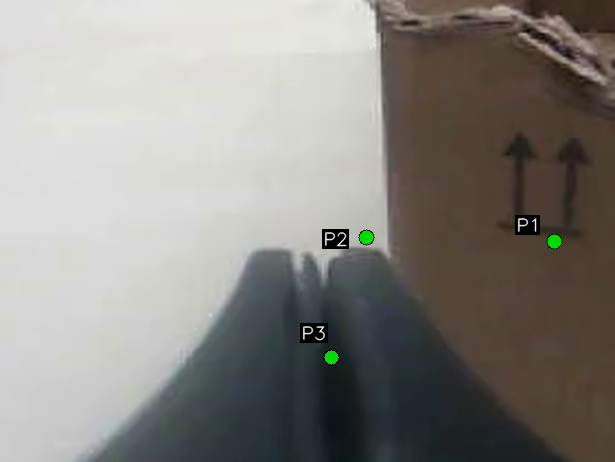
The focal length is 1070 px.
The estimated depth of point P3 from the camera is 103 mm.
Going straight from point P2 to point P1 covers 246 mm.
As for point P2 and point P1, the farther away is point P2.
